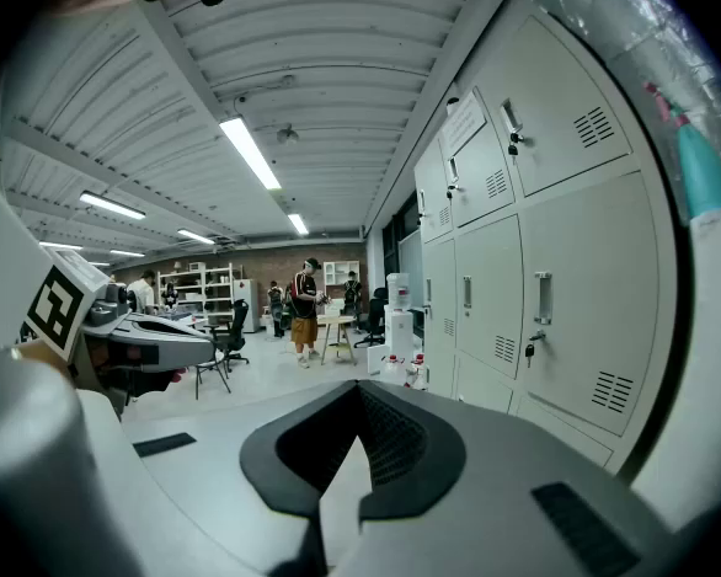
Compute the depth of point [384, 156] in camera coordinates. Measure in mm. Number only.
2179
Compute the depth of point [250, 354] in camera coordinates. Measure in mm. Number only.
3180
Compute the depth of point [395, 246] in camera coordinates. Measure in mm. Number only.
3663
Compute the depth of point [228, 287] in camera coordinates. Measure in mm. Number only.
4567
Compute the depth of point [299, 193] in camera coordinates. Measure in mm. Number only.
2992
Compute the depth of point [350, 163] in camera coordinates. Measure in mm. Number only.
2278
